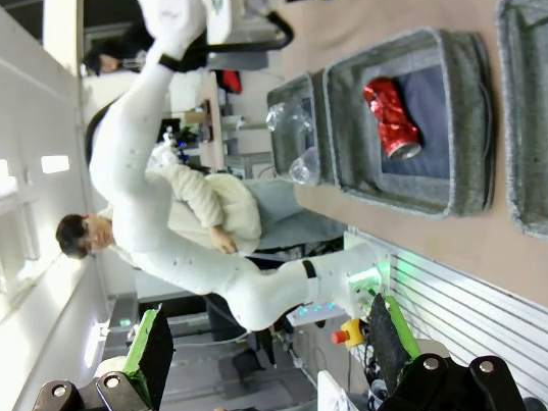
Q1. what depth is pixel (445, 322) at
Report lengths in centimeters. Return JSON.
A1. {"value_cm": 70}

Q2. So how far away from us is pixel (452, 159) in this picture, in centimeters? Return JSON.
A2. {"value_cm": 37}

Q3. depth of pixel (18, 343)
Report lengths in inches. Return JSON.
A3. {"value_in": 87}

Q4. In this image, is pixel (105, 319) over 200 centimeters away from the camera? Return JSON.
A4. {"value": true}

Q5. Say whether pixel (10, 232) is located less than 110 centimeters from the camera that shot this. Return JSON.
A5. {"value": false}

